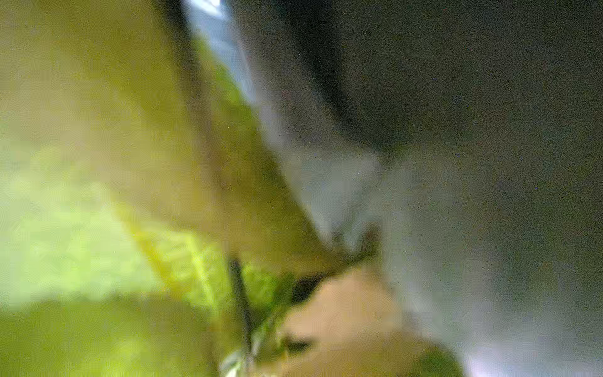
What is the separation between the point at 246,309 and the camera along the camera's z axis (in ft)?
0.370

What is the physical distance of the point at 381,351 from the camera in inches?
2.52

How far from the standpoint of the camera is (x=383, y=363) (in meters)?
0.060

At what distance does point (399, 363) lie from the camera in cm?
8.4

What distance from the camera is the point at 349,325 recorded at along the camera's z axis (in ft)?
0.290

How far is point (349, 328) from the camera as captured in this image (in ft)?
0.290
